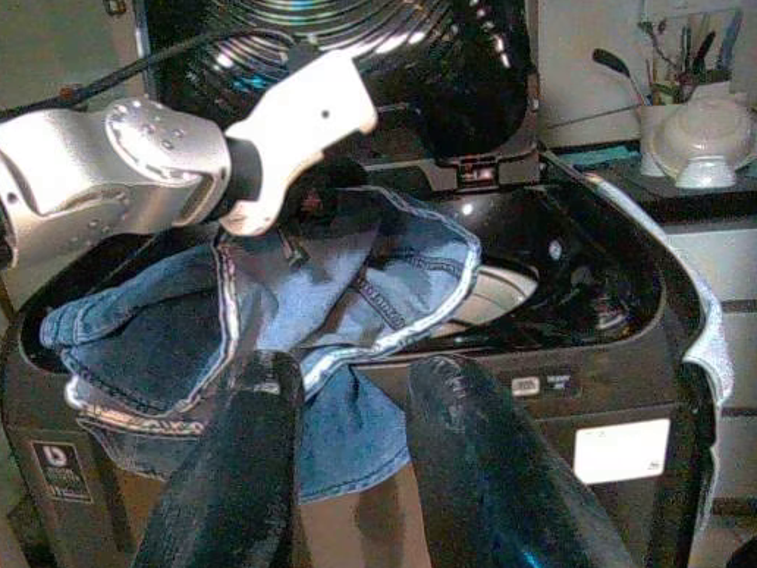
- 3.2 centimeters wide hole, the white label located at <621, 451> pass or not
(A) Yes
(B) No
- B
- What depth would a depth sensor at the camera report for the white label located at <621, 451>?
(A) 70.9 centimeters
(B) 39.4 centimeters
- B
